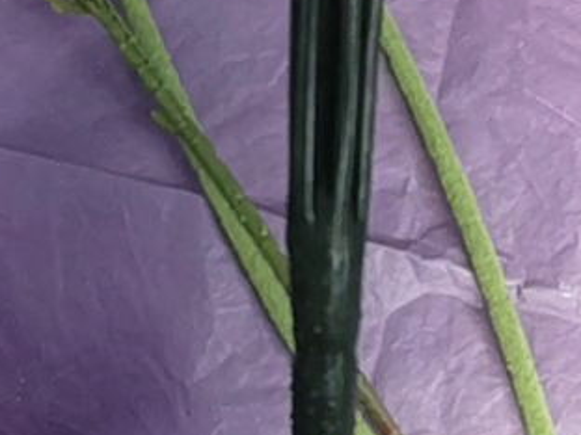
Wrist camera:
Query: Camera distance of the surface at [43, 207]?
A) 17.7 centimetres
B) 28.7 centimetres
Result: A) 17.7 centimetres
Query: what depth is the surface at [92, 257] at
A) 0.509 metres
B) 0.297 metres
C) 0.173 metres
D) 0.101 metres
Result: C) 0.173 metres
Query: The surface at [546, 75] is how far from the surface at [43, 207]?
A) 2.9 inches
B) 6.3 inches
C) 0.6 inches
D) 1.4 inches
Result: B) 6.3 inches
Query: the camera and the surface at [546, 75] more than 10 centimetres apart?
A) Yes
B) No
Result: A) Yes
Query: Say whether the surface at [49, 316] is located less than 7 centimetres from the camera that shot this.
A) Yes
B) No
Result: B) No
